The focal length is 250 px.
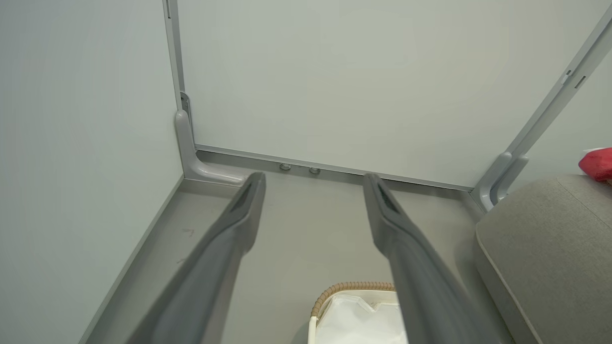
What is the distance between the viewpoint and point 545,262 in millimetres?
431

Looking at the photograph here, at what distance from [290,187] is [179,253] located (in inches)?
14.10

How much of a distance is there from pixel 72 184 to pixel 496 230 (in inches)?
30.50

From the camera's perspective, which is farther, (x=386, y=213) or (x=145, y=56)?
(x=145, y=56)

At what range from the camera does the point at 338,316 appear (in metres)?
0.41

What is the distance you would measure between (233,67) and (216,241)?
598mm

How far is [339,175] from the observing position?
87.7 centimetres

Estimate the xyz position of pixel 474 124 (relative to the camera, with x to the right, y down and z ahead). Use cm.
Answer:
(48.2, -13.6, 67.9)

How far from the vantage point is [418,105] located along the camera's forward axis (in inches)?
25.41

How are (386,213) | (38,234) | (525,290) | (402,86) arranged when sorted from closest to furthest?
1. (386,213)
2. (38,234)
3. (525,290)
4. (402,86)

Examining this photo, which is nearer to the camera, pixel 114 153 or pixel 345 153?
pixel 114 153

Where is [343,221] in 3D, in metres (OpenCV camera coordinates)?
(0.111, 0.143, 0.710)

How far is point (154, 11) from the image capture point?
1.238 ft

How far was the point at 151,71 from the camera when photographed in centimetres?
40.4

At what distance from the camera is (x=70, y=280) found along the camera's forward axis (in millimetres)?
300

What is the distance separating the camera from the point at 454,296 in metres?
0.06

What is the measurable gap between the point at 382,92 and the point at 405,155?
0.23m

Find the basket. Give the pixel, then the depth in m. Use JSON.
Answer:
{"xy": [349, 287], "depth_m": 0.407}
